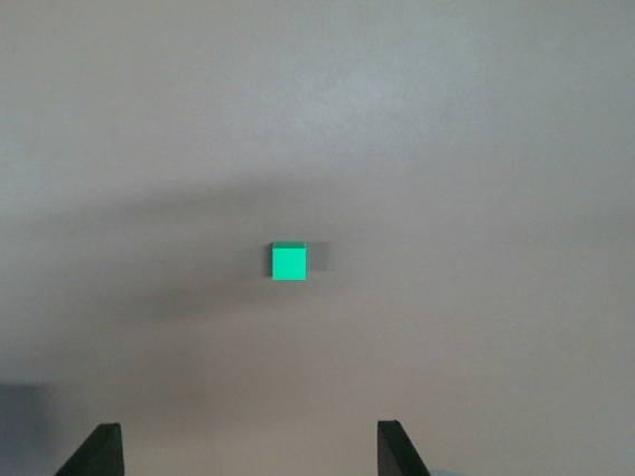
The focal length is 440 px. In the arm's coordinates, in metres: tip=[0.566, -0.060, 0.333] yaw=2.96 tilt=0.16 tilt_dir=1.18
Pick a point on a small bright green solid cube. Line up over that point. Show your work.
Small bright green solid cube: at (288, 252)
Where the gripper would land: (276, 246)
Offset right in the picture ≈ 0.013 m
Offset up in the picture ≈ -0.006 m
Picture right, in the arm's axes = (cos(yaw), sin(yaw)) = (cos(2.96), sin(2.96)) = (-0.984, 0.181)
Picture up, in the arm's axes = (-sin(yaw), cos(yaw)) = (-0.181, -0.984)
Move = offset right × picture right + offset up × picture up = 0.013 × (-0.984, 0.181) + (-0.006) × (-0.181, -0.984) = (-0.012, 0.008) m
Target = tip + move = (0.566, -0.060) + (-0.012, 0.008) = (0.554, -0.052) m
Distance to move = √((-0.012)² + 0.008²) = 0.014 m
Already lined up (within 0.02 m)? 0.014 < 0.02, so yes
